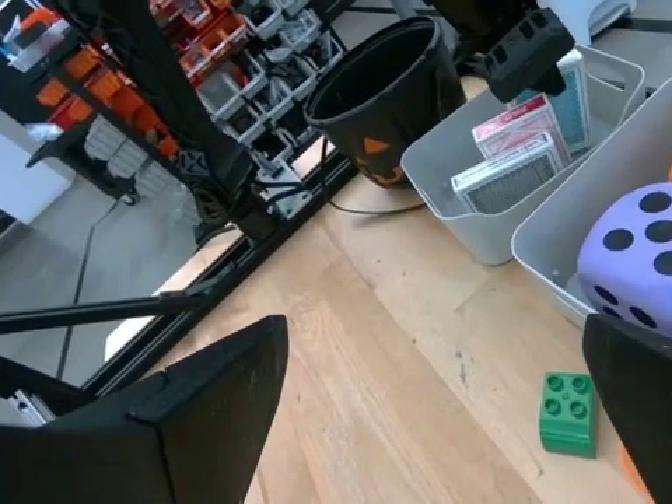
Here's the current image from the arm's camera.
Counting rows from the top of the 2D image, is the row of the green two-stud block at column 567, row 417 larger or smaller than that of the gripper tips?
larger

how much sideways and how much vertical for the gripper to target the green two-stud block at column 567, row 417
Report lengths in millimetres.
right 100mm, down 139mm

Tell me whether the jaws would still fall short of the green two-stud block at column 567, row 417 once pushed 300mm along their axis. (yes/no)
no

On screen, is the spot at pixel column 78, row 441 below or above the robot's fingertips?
below

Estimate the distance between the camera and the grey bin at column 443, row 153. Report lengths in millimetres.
461mm

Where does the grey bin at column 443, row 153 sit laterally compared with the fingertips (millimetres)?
right 41mm

